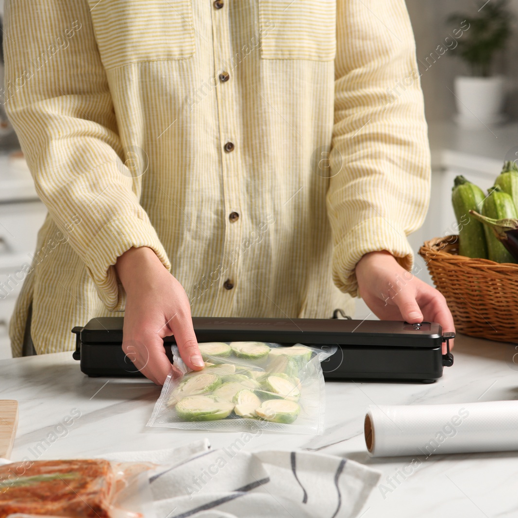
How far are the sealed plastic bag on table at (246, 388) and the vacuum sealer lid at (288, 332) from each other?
distance from the sealed plastic bag on table at (246, 388) to the vacuum sealer lid at (288, 332) is roughly 9.2 cm
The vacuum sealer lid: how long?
Based on the photo, the length of the vacuum sealer lid is estimated at 35.9 cm.
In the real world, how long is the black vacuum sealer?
Measured along its longest side, the black vacuum sealer is about 37.2 cm.
